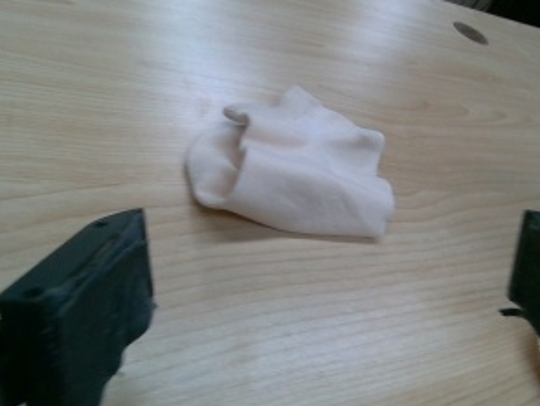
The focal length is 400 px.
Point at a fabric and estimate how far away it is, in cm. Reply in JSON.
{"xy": [283, 164], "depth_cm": 16.8}
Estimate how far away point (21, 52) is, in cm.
19.6
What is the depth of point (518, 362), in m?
0.18
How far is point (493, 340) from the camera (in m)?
0.18
